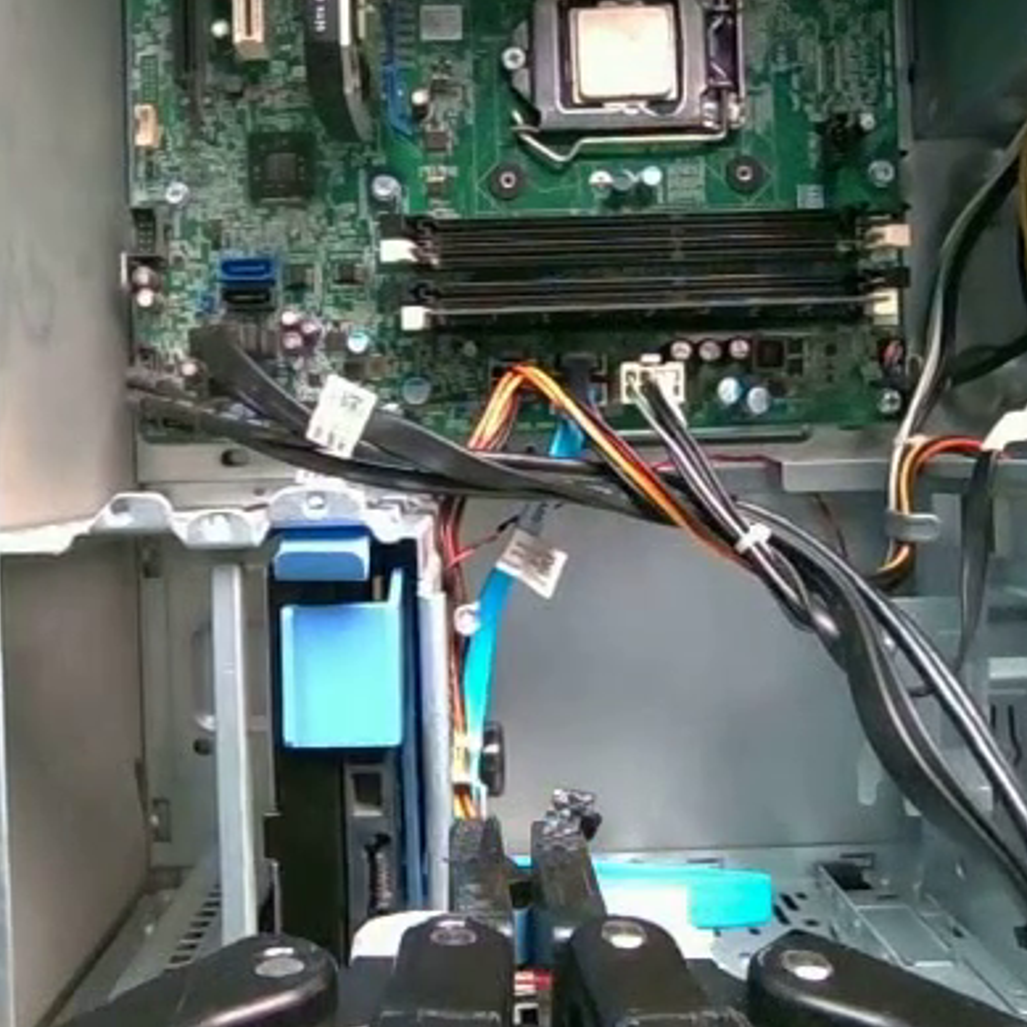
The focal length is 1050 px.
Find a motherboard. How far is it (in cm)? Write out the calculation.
Location: (502, 85)
Edge pixels: (130, 121), (898, 121)
Size in pixels = 898 - 130 = 768 px
Physical size ≈ 24.3 cm
Depth = focal length · physical size / size in pixels = 1050 · 24.3 / 768 = 33.2 cm
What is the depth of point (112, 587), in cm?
31.7
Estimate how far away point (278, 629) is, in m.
0.192
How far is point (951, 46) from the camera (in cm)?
31.3
